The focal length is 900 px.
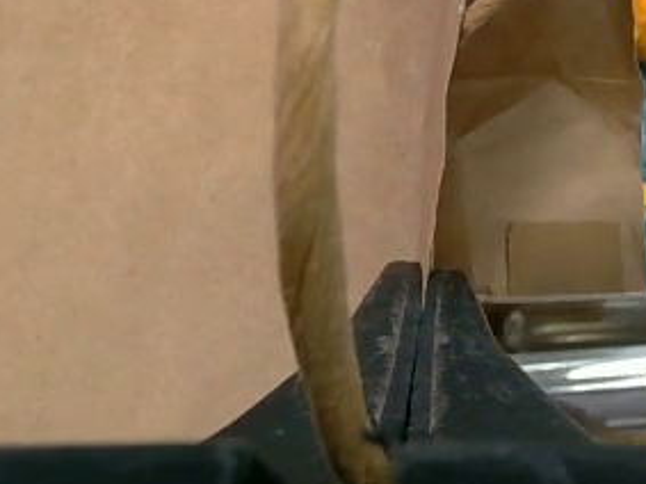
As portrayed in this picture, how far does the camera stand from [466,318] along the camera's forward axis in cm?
11.5

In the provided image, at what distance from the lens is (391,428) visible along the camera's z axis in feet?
0.276

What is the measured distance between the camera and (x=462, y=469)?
35 millimetres

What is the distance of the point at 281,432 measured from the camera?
8.3 centimetres

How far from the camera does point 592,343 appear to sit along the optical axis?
172mm

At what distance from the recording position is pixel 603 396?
17.3 centimetres
